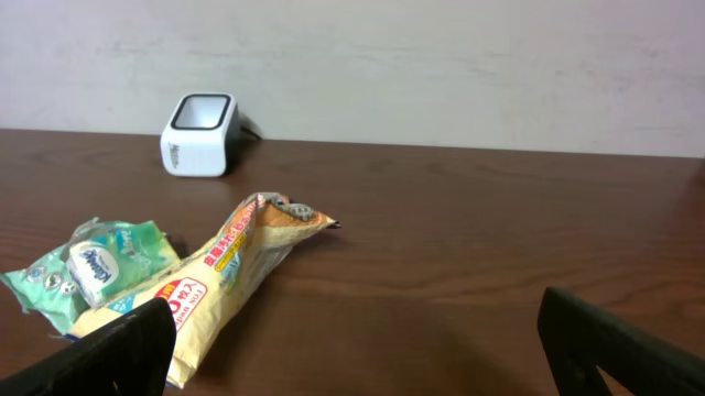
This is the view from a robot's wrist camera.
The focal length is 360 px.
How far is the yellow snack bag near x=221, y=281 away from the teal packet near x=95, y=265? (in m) about 0.115 metres
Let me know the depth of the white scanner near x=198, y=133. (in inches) about 18.6 inches
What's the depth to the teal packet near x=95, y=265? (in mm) about 273 millimetres
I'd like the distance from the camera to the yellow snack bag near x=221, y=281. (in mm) about 241 millimetres
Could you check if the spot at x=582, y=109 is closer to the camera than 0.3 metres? no
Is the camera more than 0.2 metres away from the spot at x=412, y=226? yes
